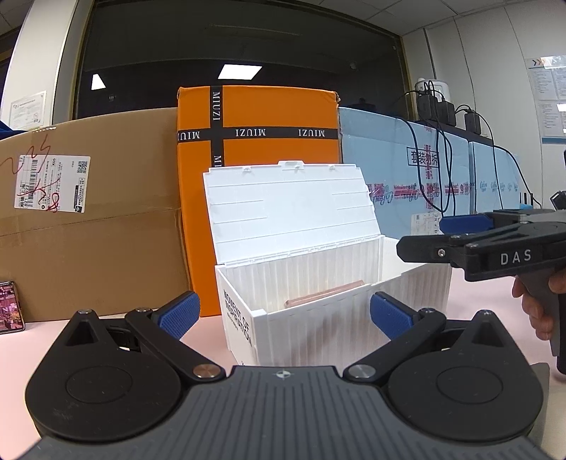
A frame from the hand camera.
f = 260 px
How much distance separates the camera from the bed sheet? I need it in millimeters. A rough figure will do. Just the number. not in view
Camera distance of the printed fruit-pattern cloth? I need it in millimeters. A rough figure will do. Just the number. no printed fruit-pattern cloth in view
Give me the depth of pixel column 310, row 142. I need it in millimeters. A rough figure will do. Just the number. 321
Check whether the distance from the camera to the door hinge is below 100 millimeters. no door hinge in view
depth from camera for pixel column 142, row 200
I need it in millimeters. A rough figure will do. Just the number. 312
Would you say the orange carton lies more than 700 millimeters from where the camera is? no
